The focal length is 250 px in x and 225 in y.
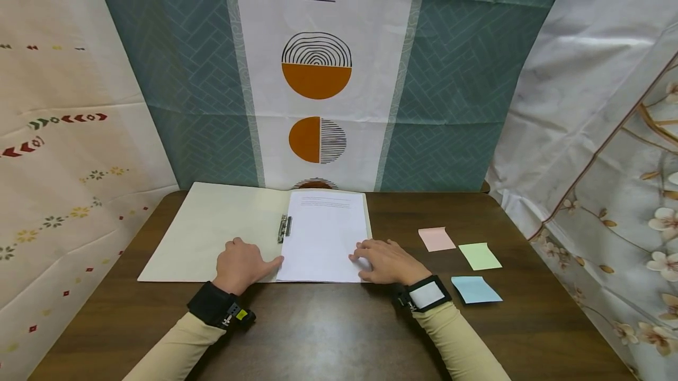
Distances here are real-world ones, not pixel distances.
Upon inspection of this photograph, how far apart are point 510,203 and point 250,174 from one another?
0.771 meters

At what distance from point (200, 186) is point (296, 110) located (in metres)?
0.376

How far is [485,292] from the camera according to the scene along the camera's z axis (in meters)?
0.519

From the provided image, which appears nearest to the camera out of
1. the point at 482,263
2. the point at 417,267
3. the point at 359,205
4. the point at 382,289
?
the point at 417,267

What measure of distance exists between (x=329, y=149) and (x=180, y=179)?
17.76 inches

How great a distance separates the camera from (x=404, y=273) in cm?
45.8

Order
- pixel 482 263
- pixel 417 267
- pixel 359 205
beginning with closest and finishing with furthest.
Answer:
1. pixel 417 267
2. pixel 482 263
3. pixel 359 205

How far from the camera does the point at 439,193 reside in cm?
79.2

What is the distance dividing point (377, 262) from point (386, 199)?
29.9 cm

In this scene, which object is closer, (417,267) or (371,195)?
(417,267)

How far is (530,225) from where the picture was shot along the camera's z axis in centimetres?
66.5

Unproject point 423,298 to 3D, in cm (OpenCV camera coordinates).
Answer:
(13.7, 20.2, 42.5)

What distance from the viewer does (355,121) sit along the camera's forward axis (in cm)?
63.4

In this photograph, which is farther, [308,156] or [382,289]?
[308,156]

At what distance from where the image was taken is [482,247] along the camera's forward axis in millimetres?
638

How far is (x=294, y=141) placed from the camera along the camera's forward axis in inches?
26.17

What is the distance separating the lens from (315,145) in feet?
2.212

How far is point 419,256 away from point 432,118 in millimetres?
387

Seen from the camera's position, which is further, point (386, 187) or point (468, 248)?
point (386, 187)

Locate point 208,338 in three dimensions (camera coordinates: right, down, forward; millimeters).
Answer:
(-208, 255, 389)

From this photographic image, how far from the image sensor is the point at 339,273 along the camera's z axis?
0.554m

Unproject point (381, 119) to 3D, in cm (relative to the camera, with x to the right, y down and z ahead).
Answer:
(9.8, -20.1, 63.0)

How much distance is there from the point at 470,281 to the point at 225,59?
74.6cm
